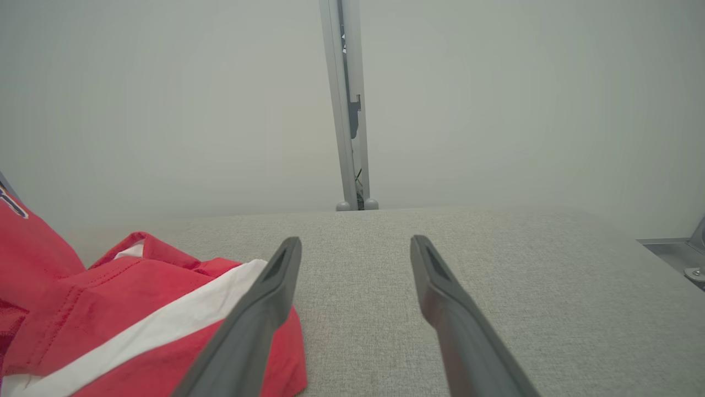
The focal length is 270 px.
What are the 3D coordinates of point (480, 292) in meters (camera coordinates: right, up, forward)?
(0.123, -0.071, 0.259)

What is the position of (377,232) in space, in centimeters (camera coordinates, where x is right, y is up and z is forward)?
(3.3, -1.8, 36.8)

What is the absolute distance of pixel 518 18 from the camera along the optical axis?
0.52 metres

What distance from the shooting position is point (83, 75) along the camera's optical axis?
0.59 metres

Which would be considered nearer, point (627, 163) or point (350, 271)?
point (350, 271)

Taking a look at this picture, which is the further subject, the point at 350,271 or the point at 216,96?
the point at 216,96

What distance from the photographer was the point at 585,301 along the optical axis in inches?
9.58

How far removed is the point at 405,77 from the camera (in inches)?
23.14

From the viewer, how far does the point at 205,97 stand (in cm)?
62.0

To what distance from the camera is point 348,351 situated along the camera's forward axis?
0.21 meters

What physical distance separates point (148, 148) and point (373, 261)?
0.69m

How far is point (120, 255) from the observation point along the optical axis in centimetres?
22.0

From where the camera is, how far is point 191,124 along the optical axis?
0.65 meters

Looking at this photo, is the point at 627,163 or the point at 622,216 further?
the point at 622,216

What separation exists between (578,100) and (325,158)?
1.931 ft

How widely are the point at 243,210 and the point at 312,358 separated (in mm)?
619

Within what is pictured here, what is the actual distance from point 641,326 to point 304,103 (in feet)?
2.12
